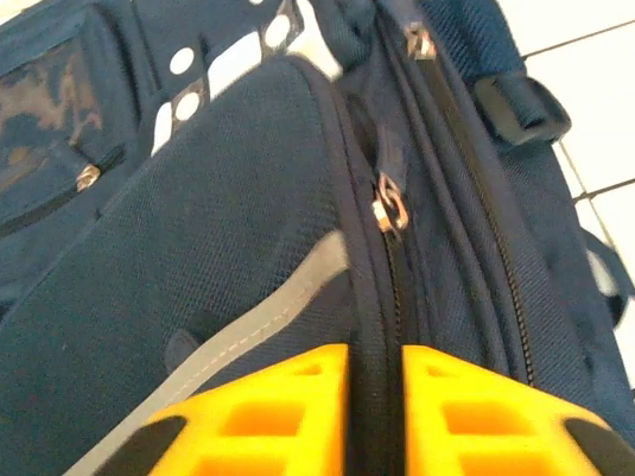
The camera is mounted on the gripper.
Q1. Would the gripper still be short of the black zipper near column 90, row 175 after advancing 0.3 metres in the direction it points? Yes or no?
A1. no

Q2. How far to the left or right of where the gripper is pointing is the black zipper near column 90, row 175?
A2. 0.190 metres to the left

